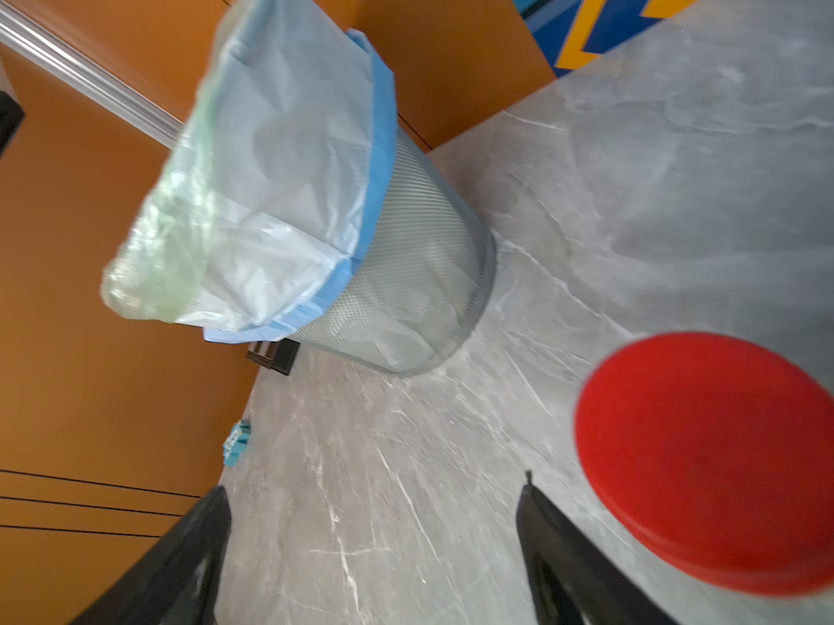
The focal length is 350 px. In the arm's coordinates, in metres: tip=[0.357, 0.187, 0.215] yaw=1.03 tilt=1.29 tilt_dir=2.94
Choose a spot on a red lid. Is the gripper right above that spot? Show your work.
Red lid: pixel (723, 475)
Where the gripper would land: (638, 561)
Gap right in the image ≈ 0.067 m
Gap up in the image ≈ 0.007 m
Image right, in the arm's axes = (cos(yaw), sin(yaw)) = (cos(1.03), sin(1.03)) = (0.515, 0.857)
Image up, in the arm's axes = (-sin(yaw), cos(yaw)) = (-0.857, 0.515)
Move = gap right × image right + gap up × image up = 0.067 × (0.515, 0.857) + 0.007 × (-0.857, 0.515) = (0.029, 0.061) m
New position = tip + move = (0.357, 0.187) + (0.029, 0.061) = (0.386, 0.248) m
Length of the move = √(0.029² + 0.061²) = 0.068 m
Lined up (within 0.02 m)? 0.068 ≥ 0.02, so no
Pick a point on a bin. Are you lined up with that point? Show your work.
Bin: pixel (317, 216)
Where the gripper would land: (638, 561)
Gap right in the image ≈ -0.054 m
Gap up in the image ≈ 0.164 m
Image right, in the arm's axes = (cos(yaw), sin(yaw)) = (cos(1.03), sin(1.03)) = (0.515, 0.857)
Image up, in the arm's axes = (-sin(yaw), cos(yaw)) = (-0.857, 0.515)
Move = gap right × image right + gap up × image up = -0.054 × (0.515, 0.857) + 0.164 × (-0.857, 0.515) = (-0.168, 0.038) m
New position = tip + move = (0.357, 0.187) + (-0.168, 0.038) = (0.189, 0.225) m
Length of the move = √((-0.168)² + 0.038²) = 0.172 m
Lined up (within 0.02 m)? 0.172 ≥ 0.02, so no
